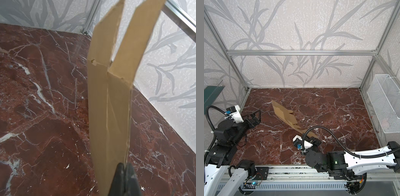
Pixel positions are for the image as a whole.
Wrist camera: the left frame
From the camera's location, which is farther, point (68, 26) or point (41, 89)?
point (68, 26)

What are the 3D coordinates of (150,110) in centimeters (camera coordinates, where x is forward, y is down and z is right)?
(63.2, 6.4, 27.6)

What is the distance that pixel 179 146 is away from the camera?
1.855ft

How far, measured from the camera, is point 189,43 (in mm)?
521

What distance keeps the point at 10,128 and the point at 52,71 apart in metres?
0.228

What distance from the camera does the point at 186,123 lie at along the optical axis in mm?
613

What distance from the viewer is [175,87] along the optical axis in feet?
2.000

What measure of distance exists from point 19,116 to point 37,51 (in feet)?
0.875

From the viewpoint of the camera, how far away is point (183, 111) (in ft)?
2.010

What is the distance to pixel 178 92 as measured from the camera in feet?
1.995

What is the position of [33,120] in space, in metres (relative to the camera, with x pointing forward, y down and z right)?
(0.357, 0.052, -0.153)

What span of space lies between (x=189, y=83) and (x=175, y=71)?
0.086 metres

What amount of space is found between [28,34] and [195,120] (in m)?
0.837

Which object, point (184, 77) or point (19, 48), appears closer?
point (19, 48)

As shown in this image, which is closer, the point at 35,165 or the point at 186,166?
the point at 35,165

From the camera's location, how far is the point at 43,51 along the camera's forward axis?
0.538 metres

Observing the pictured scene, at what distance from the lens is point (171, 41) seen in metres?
0.571
